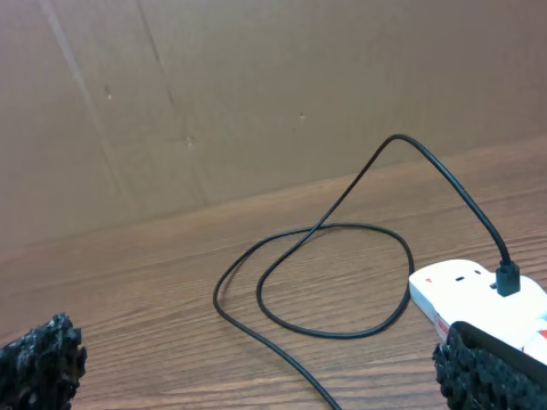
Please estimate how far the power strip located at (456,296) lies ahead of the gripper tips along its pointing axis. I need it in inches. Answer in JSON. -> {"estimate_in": 5.5}
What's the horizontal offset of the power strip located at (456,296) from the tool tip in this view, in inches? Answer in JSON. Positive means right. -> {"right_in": 5.3}
